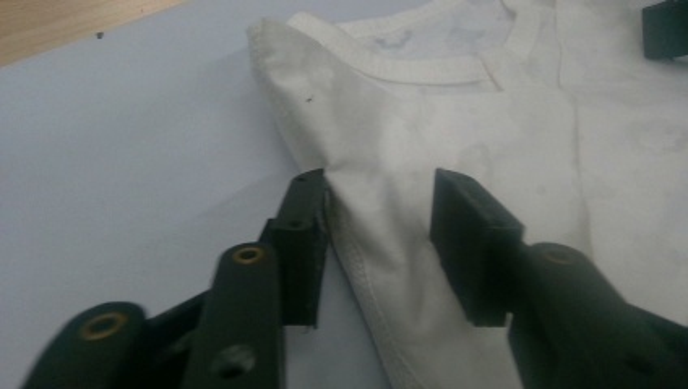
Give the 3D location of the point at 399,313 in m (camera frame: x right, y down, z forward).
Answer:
(0.013, 0.028, 0.083)

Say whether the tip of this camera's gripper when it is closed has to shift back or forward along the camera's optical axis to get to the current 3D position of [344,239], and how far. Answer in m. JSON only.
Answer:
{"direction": "back", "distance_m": 0.019}

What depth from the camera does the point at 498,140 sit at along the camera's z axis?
11.2 centimetres

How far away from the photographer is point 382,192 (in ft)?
0.309

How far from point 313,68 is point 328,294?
0.220ft

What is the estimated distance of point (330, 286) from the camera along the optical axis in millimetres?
93

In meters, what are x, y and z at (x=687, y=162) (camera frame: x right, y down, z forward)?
(0.104, -0.010, 0.107)

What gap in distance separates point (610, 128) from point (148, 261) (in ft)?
0.501

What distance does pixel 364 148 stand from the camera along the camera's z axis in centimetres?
9.9

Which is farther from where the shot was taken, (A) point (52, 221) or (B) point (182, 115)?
(B) point (182, 115)

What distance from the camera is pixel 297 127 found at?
0.334ft

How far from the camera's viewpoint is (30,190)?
0.349 ft

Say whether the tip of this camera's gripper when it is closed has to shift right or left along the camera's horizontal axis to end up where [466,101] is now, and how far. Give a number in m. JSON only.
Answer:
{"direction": "right", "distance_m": 0.033}

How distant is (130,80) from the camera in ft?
0.418

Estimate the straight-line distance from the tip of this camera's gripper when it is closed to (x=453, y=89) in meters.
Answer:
0.054

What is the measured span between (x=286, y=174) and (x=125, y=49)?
0.085 m

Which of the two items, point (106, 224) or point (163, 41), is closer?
point (106, 224)

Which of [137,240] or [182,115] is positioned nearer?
[137,240]

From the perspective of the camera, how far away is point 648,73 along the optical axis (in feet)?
0.480

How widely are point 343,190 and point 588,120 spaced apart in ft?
0.302

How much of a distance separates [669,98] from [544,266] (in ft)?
0.419

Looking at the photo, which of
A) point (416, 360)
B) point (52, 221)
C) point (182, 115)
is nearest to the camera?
point (416, 360)

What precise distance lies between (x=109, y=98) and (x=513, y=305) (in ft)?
0.459

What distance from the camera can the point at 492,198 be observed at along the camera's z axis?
80mm

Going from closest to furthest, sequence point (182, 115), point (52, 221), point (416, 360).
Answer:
point (416, 360), point (52, 221), point (182, 115)

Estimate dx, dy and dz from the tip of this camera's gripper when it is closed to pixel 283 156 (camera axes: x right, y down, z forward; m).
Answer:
(-0.029, -0.014, 0.001)

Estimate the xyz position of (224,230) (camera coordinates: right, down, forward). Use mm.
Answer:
(-36, 11, 107)
